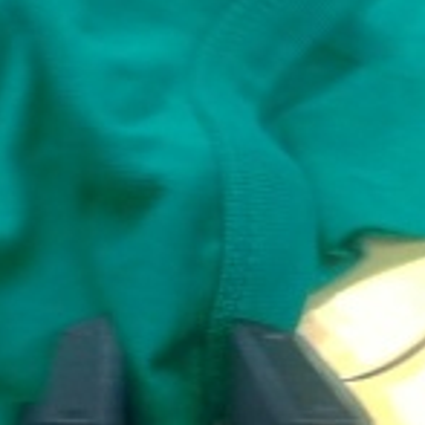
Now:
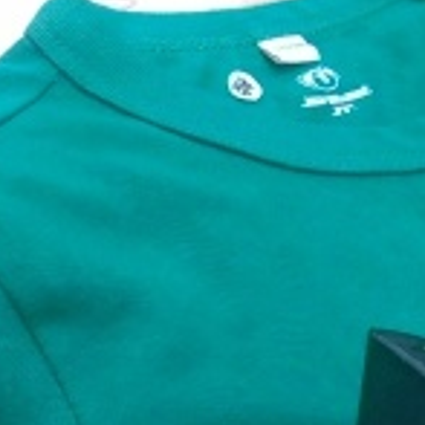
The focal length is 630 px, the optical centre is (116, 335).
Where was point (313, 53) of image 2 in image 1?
out of view
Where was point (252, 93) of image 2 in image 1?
out of view
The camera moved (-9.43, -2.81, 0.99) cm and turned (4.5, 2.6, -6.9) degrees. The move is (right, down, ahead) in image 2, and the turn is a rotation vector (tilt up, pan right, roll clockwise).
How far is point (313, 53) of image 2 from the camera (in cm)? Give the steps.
Match in image 1: out of view, so can't triangulate
Depth ≈ 17.8 cm
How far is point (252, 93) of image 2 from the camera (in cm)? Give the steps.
Match in image 1: out of view, so can't triangulate
Depth ≈ 16.6 cm
